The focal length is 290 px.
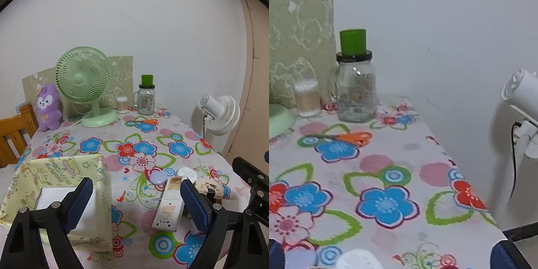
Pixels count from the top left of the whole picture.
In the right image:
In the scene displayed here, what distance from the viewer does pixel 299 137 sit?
0.542 m

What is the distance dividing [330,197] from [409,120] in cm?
28.0

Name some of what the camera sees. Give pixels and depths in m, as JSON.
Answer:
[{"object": "lilac disc", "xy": [301, 261], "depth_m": 0.275}, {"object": "table", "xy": [389, 143], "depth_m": 0.527}]

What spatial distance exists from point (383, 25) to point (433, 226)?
502 millimetres

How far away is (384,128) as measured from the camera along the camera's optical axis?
577 millimetres

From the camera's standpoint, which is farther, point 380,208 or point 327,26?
point 327,26

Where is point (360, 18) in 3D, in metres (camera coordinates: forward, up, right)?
(0.647, 0.273, -0.097)

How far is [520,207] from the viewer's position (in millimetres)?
1096

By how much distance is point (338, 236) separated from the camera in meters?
0.321

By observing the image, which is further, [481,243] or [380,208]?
[380,208]

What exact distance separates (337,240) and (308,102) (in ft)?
1.272

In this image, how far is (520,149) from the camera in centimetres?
73.4

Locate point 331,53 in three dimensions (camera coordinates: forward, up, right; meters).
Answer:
(0.667, 0.194, -0.168)

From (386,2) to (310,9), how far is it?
0.579ft

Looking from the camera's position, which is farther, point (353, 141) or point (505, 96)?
point (505, 96)

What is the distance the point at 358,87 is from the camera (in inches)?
22.44

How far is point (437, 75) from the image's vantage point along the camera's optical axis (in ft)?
2.482

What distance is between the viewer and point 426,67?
741 mm
